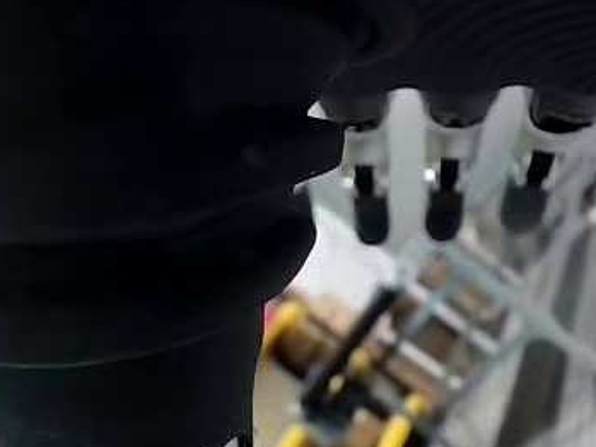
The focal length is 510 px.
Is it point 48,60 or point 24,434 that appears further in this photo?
point 24,434

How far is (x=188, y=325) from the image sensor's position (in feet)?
0.24

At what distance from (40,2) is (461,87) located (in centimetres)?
7.2

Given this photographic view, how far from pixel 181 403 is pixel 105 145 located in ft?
0.15

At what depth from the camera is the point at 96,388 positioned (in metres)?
0.08

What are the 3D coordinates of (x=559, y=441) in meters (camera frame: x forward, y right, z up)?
(1.179, 0.662, -0.553)

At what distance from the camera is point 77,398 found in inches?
3.18

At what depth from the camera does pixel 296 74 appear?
67 mm

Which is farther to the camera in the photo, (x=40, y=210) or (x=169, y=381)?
(x=169, y=381)

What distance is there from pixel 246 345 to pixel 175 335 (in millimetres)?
22

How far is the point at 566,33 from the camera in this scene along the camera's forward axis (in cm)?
8.3

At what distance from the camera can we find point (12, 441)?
0.291 ft

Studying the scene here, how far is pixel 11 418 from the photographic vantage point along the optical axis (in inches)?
3.35

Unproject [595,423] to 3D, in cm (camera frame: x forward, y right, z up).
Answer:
(107.9, 69.5, -46.9)

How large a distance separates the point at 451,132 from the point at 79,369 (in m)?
0.10

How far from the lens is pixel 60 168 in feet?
0.19

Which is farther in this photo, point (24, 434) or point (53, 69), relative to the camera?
point (24, 434)

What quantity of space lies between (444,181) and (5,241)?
11.6 centimetres

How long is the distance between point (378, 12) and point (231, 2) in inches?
0.81

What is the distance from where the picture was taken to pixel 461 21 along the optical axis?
0.271ft

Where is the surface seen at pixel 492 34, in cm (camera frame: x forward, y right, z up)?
(8.5, 3.2, 3.1)
